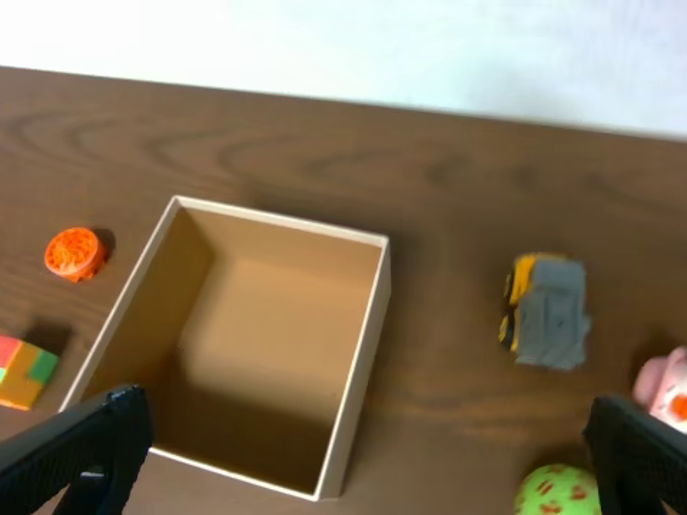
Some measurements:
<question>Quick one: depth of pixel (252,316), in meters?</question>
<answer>The depth of pixel (252,316) is 0.446 m.</answer>
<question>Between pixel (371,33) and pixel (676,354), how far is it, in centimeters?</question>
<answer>A straight line from pixel (676,354) to pixel (371,33) would be 38.9 cm long.</answer>
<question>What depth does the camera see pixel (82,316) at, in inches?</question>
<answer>Relative to the camera, pixel (82,316) sits at a depth of 18.3 in.</answer>
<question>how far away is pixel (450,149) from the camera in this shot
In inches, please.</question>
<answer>The camera is separated from pixel (450,149) by 20.1 in.</answer>
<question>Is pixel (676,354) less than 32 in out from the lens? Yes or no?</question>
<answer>yes</answer>
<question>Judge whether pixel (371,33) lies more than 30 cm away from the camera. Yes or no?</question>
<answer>yes</answer>
